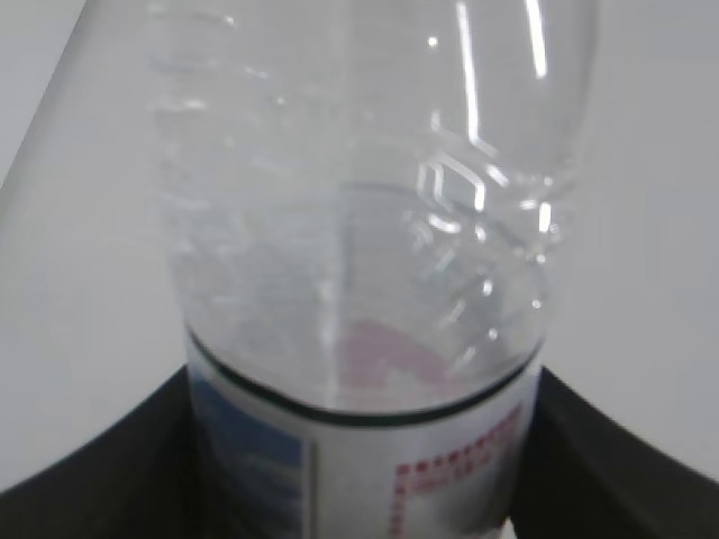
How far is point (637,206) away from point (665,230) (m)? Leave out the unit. 0.02
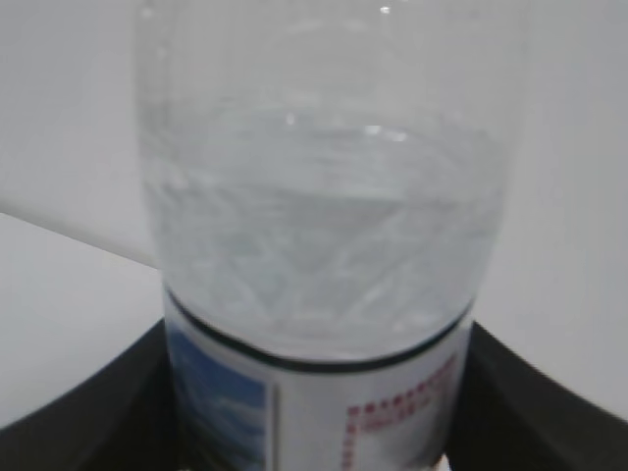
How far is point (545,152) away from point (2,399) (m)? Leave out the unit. 0.44
